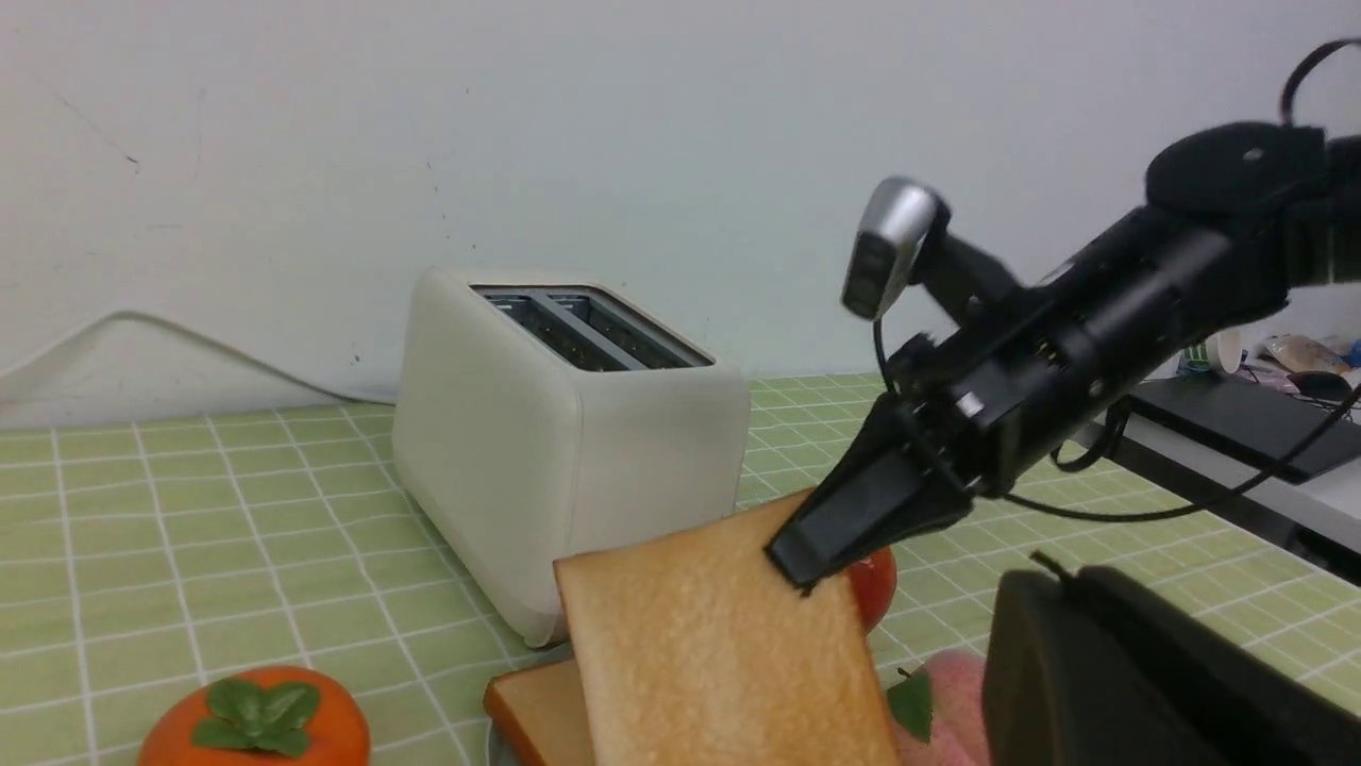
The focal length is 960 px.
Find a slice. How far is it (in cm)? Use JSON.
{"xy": [729, 682], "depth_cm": 35.9}
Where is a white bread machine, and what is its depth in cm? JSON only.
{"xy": [569, 427], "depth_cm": 47.0}
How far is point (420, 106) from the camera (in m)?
0.707
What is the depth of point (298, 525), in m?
0.585
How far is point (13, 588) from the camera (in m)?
0.477
